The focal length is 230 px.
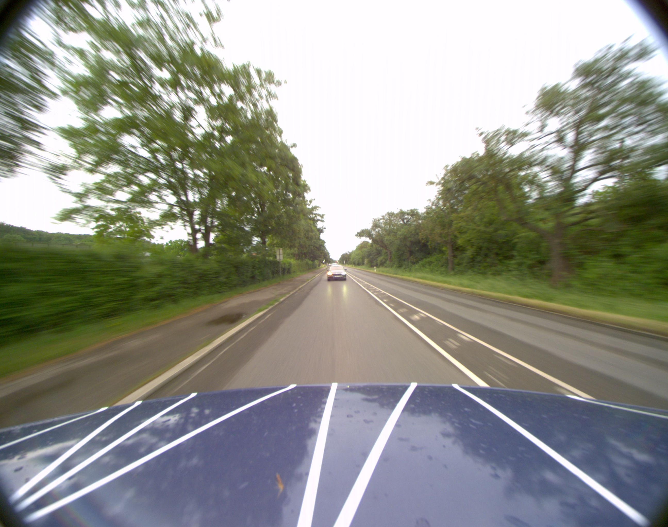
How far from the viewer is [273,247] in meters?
25.2

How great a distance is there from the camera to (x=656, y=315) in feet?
22.4

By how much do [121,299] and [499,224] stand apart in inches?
823

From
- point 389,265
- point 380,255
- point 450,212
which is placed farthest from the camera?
point 380,255

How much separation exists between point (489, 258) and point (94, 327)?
22.2 m

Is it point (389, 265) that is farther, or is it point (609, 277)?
point (389, 265)

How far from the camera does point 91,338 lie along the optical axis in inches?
199

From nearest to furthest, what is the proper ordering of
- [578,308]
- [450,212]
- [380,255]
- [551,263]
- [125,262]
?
1. [125,262]
2. [578,308]
3. [551,263]
4. [450,212]
5. [380,255]

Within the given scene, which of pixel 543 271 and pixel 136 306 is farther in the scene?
pixel 543 271

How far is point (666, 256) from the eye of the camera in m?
8.32

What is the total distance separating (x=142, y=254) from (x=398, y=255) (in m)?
34.7

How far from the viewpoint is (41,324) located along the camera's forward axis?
4.68m

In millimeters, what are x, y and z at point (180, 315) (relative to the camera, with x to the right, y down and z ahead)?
(-4698, 1515, 7131)

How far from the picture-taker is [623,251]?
10163 mm

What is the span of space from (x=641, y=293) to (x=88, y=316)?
1684 cm

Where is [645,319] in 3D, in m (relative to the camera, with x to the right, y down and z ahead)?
(8.81, 1.52, 6.67)

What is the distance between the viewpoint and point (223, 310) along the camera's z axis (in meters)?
8.46

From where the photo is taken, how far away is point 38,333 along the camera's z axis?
4957mm

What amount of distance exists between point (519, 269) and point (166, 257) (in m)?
18.2

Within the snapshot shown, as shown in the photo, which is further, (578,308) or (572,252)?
(572,252)

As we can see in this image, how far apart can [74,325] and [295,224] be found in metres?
16.1

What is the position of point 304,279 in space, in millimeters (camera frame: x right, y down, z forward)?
(-3231, 1388, 24488)

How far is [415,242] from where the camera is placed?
30.7 meters
